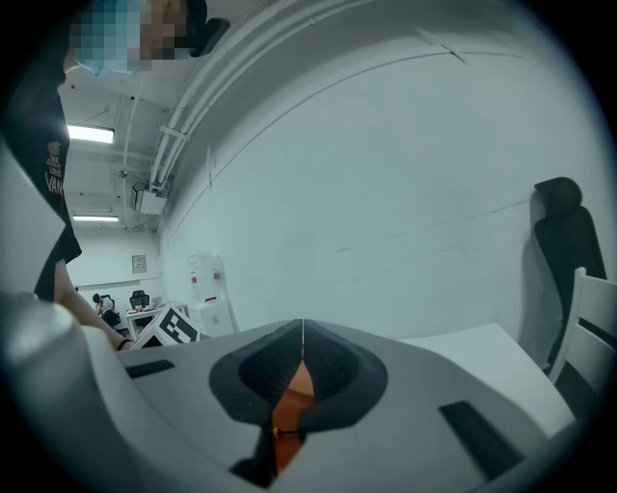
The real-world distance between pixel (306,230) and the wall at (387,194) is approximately 43.2 cm.
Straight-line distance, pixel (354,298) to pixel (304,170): 73.0 cm.
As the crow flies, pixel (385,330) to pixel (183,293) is 272.4 cm.
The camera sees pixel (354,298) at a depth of 64.1 cm.
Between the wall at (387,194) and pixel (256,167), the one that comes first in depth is the wall at (387,194).
